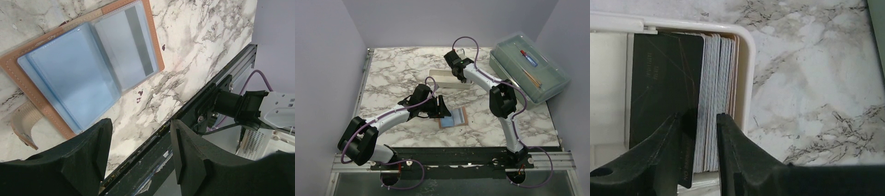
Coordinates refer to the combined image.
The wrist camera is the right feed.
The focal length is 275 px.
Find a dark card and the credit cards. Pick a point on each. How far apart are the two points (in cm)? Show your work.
Dark card: pixel (661, 89), depth ≈ 16.1 cm
Credit cards: pixel (722, 89), depth ≈ 15.9 cm
Gap in the image plane ≈ 3.6 cm
Depth gap = 16.1 - 15.9 = 0.2 cm
Distance = √(gap in the image plane² + depth gap²) = √(3.6² + 0.2²) = 3.6 cm
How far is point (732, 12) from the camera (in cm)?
22.2
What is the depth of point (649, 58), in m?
0.166
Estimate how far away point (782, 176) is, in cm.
3.3
